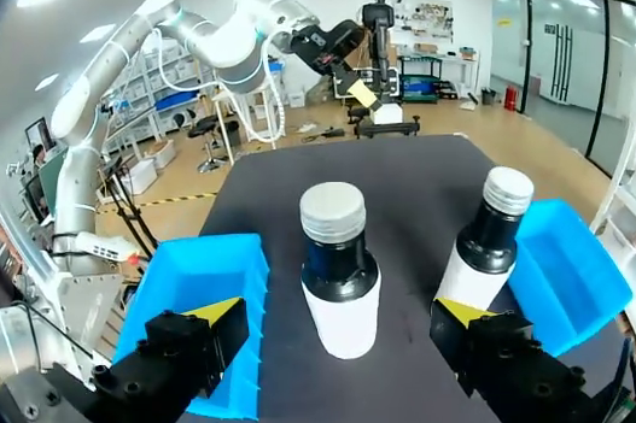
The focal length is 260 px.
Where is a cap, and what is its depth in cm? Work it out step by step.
Pixel: (333, 215)
Opposite edges: (301, 212), (365, 212)
Size in the image = 365 − 301 = 64 px
Real size ≈ 3.7 cm
Depth = focal length × real size / size in the image = 260 × 3.7 / 64 = 15.0 cm
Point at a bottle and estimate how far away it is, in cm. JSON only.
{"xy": [483, 256], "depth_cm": 19.1}
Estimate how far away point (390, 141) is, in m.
0.684
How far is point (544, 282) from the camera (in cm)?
22.7
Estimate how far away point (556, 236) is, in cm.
34.5
